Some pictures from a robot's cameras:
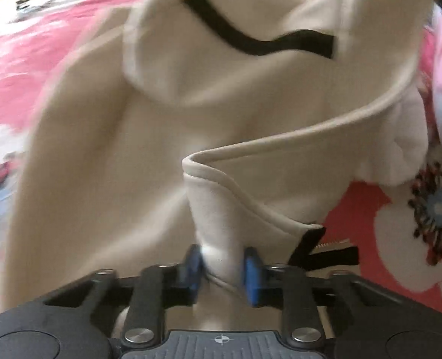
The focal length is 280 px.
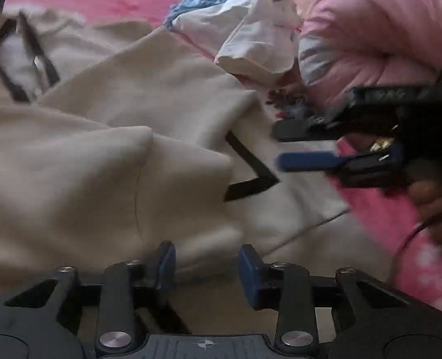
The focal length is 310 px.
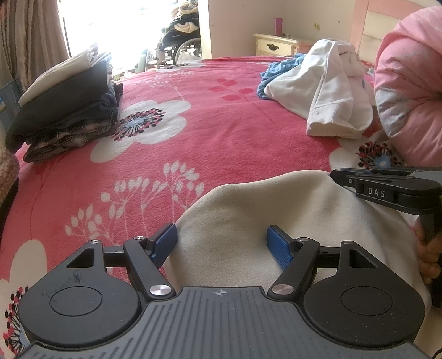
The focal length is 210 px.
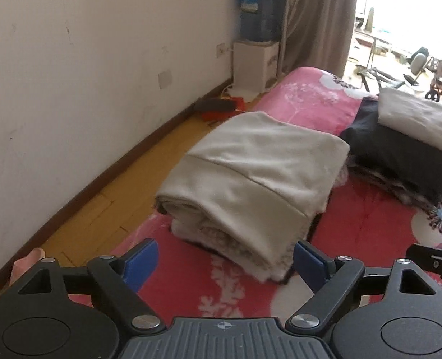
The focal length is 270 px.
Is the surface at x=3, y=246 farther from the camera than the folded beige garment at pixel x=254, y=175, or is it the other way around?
the surface at x=3, y=246
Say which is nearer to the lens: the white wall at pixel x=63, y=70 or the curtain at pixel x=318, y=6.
the white wall
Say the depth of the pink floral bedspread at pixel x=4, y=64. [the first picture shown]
341 mm
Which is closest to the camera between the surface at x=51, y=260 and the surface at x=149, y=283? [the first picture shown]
the surface at x=149, y=283
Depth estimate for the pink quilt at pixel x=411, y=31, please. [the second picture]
344 mm
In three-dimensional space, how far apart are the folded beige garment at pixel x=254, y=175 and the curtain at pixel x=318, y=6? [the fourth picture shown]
1557 mm
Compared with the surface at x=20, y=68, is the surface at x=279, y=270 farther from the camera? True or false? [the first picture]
false
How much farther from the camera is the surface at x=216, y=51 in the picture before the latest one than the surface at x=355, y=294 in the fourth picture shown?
1414 mm
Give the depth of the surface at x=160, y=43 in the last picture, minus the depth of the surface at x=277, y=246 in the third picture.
1013 mm
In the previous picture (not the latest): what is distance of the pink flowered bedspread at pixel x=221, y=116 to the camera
384 mm
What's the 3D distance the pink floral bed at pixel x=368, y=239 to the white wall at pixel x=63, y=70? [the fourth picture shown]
1052 mm
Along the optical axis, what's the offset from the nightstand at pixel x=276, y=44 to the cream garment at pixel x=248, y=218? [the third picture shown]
-1036 mm
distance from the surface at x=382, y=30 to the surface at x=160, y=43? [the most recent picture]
1921 mm
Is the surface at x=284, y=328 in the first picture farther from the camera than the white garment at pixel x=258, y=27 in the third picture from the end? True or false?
false
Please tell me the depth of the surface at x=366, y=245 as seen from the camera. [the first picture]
219 mm
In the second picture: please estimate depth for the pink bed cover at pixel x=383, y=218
337 mm
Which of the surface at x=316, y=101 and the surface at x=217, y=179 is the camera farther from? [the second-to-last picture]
the surface at x=316, y=101
